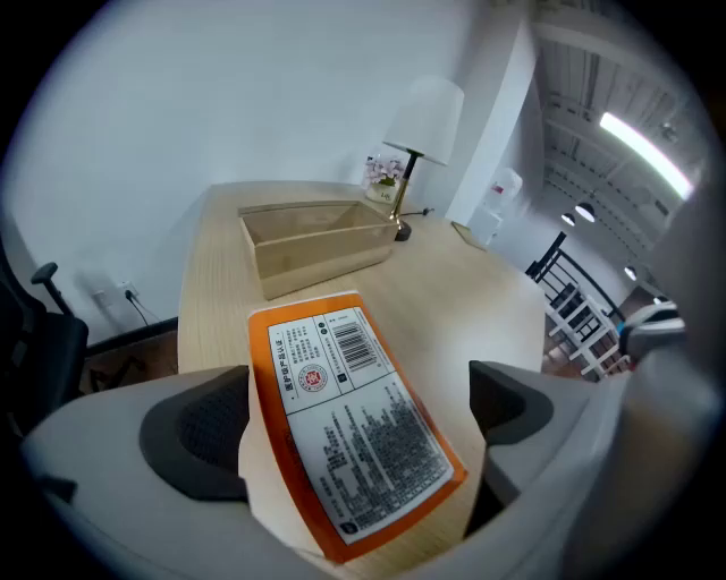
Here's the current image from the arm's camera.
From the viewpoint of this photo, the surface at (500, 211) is 145.6 centimeters away.
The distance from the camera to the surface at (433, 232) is 58.5 centimeters.
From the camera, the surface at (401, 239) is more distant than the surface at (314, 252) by 23.4 centimeters.
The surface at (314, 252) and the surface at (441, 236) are 54.0 centimeters apart.
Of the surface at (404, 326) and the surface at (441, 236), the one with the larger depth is the surface at (441, 236).
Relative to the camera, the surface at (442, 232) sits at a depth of 62.5 centimeters.
